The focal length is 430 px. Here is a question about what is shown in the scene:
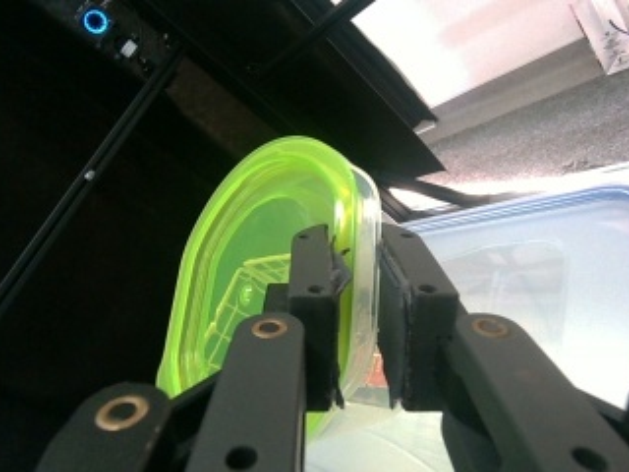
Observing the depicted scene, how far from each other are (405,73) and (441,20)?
280 millimetres

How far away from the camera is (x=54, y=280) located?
1049mm

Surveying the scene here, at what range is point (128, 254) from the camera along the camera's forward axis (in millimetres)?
1176

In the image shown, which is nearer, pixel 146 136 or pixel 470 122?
pixel 146 136

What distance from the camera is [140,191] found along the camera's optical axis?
3.971 ft

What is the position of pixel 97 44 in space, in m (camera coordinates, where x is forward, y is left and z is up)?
(1.105, 0.565, 0.499)

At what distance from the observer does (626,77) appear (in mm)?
1287

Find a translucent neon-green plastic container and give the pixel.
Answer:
(264, 244)

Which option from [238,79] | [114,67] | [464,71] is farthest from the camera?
[464,71]

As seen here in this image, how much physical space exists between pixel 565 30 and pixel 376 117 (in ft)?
2.215

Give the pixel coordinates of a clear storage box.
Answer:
(549, 286)

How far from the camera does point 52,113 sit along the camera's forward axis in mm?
1083

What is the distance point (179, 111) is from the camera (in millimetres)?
1299

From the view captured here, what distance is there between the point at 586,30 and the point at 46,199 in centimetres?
158.7

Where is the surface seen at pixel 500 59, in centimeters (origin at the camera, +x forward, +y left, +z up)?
(157.7, -69.0, 65.4)

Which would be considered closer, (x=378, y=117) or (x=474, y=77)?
(x=378, y=117)

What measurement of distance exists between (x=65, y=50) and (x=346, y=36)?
79.7 cm

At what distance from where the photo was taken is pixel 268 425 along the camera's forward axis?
0.176 feet

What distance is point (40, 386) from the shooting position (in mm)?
1012
